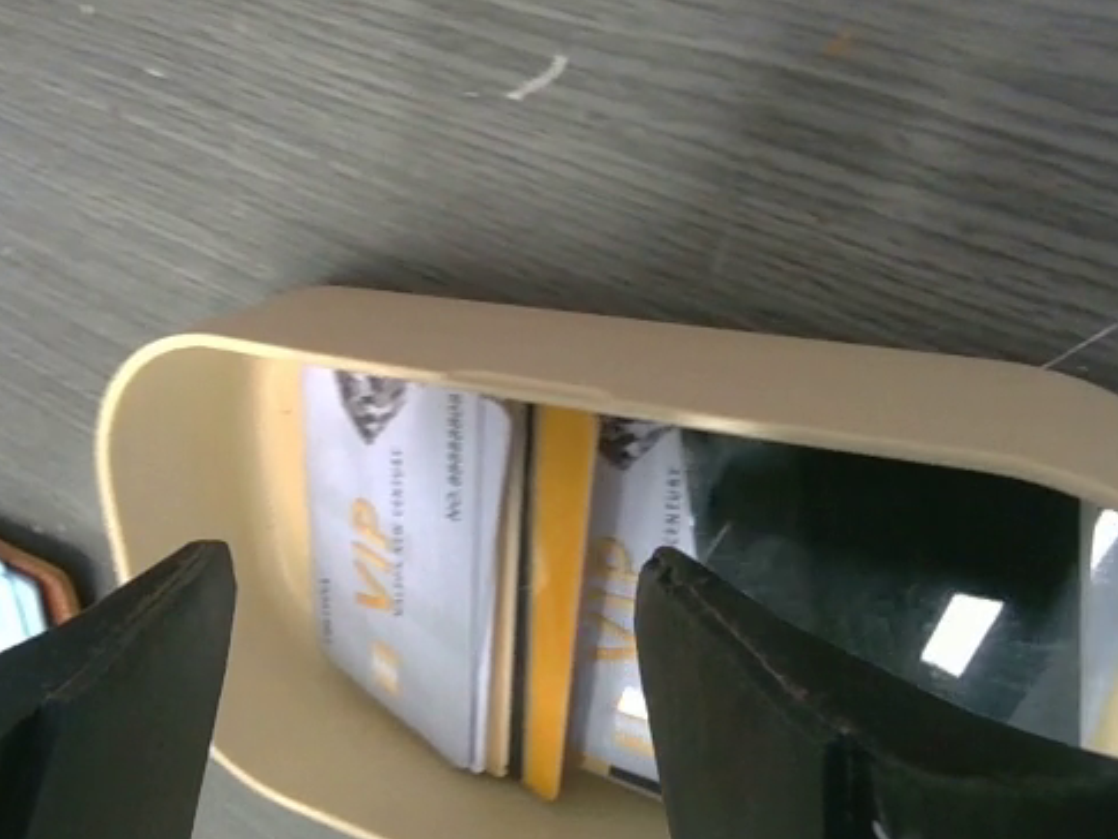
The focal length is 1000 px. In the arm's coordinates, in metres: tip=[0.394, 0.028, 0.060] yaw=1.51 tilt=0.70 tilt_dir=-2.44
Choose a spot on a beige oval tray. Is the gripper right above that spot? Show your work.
Beige oval tray: pixel (197, 416)
Where the gripper would land: (506, 500)
Gap right in the picture ≈ -0.069 m
Gap up in the picture ≈ 0.003 m
Picture right, in the arm's axes = (cos(yaw), sin(yaw)) = (cos(1.51), sin(1.51)) = (0.061, 0.998)
Picture up, in the arm's axes = (-sin(yaw), cos(yaw)) = (-0.998, 0.061)
Move = gap right × picture right + gap up × picture up = -0.069 × (0.061, 0.998) + 0.003 × (-0.998, 0.061) = (-0.007, -0.069) m
Goal = tip + move = (0.394, 0.028) + (-0.007, -0.069) = (0.387, -0.041) m
Distance to move = √((-0.007)² + (-0.069)²) = 0.069 m
Lined up (within 0.02 m)? 0.069 ≥ 0.02, so no
